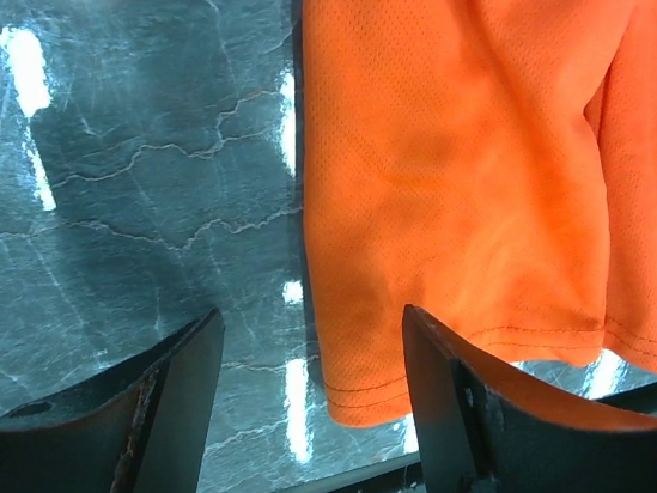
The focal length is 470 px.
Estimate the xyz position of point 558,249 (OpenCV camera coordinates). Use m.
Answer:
(0.085, 0.001, 0.176)

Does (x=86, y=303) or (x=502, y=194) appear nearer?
(x=86, y=303)

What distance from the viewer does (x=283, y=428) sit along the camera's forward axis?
179 millimetres

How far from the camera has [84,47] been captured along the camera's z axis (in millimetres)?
110

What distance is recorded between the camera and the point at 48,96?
0.111 meters

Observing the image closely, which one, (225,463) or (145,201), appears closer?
(145,201)

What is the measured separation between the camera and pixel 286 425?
17.9 cm

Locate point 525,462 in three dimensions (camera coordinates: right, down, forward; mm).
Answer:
(27, 29, 63)

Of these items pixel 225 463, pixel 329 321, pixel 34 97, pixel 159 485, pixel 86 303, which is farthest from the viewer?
pixel 225 463

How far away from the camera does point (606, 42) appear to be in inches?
5.53

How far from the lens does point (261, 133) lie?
13.3 centimetres

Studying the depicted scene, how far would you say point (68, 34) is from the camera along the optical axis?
4.26 inches

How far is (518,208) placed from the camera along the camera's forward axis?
0.559 feet

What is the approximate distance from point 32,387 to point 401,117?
137 mm

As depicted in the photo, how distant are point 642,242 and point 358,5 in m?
0.129

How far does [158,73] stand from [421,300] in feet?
0.364

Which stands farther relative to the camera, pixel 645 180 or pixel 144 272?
pixel 645 180

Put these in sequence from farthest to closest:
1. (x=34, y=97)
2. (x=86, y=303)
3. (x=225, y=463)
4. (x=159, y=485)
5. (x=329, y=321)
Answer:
(x=225, y=463) > (x=329, y=321) > (x=86, y=303) > (x=34, y=97) > (x=159, y=485)

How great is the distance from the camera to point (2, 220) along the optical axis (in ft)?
0.386

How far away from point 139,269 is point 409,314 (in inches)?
3.18

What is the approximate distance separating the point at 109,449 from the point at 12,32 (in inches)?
3.74

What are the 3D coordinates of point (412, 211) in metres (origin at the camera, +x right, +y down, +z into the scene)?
(0.027, -0.011, 0.154)

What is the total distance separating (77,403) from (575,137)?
5.97 inches
